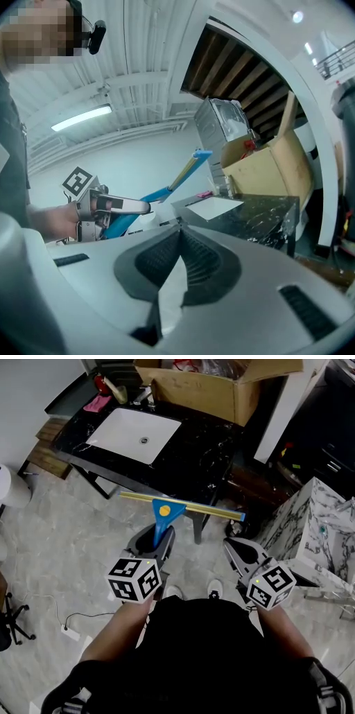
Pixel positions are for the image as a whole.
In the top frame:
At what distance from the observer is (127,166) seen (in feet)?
8.53

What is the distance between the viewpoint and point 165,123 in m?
2.51

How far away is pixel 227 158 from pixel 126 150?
2.61 meters

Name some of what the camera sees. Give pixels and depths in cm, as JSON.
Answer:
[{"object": "squeegee", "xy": [165, 191], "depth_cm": 22.9}]

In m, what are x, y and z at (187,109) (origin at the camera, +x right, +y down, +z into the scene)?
(0.249, -1.745, 2.377)

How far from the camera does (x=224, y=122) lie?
107.5cm

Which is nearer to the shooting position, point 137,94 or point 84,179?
point 84,179

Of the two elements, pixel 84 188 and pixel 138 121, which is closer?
pixel 84 188

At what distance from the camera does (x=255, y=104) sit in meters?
1.46

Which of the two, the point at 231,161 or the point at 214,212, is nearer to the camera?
the point at 214,212

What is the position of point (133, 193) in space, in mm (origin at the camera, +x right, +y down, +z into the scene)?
(-1122, 418, 2552)

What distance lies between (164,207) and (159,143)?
1.77m

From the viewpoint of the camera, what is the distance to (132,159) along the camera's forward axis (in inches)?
104.12

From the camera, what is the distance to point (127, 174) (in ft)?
8.44

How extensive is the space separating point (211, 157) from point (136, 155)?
80.96 inches

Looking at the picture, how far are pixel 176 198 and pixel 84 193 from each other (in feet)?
8.77

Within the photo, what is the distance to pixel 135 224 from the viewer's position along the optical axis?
8.065 feet

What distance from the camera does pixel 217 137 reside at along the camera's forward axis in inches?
46.57
